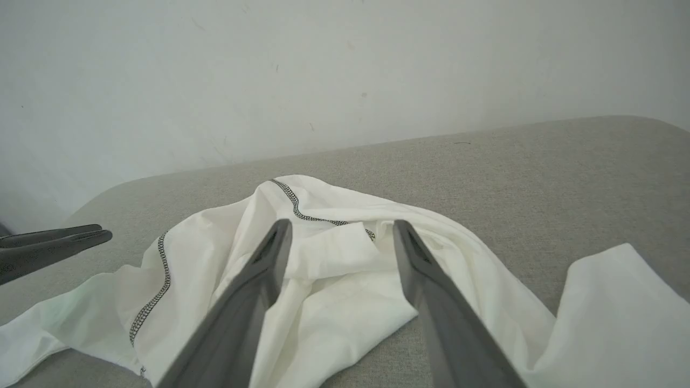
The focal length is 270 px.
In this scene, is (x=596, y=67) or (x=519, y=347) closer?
(x=519, y=347)

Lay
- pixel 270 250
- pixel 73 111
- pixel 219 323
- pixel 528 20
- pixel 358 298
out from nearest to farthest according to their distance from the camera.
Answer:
pixel 219 323 < pixel 270 250 < pixel 358 298 < pixel 528 20 < pixel 73 111

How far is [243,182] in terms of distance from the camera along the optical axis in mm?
421

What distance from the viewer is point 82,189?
2.853ft

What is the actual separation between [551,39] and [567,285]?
0.418m

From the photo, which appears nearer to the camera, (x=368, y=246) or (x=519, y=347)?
(x=519, y=347)

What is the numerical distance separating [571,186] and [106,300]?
47.6 cm

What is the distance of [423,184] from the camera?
318mm

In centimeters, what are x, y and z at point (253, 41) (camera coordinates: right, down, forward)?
(-16.1, -27.7, 47.3)

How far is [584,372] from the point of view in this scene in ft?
0.483

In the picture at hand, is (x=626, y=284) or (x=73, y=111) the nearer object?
(x=626, y=284)

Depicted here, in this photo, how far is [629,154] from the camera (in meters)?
0.290

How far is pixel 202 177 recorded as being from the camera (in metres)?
0.480

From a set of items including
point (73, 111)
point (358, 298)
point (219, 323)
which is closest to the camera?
point (219, 323)

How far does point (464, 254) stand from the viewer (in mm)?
199

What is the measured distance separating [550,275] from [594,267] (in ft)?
0.108

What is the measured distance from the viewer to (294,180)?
1.059 feet

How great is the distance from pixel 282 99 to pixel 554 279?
1.698 ft

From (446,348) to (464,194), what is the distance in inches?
9.98

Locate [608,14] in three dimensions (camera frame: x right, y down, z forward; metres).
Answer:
(0.400, -0.272, 0.370)

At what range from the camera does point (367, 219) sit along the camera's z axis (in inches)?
9.46

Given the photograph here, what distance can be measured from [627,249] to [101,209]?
2.428 feet

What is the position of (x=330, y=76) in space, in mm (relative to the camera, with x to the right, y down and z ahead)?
(-25, -222, 498)
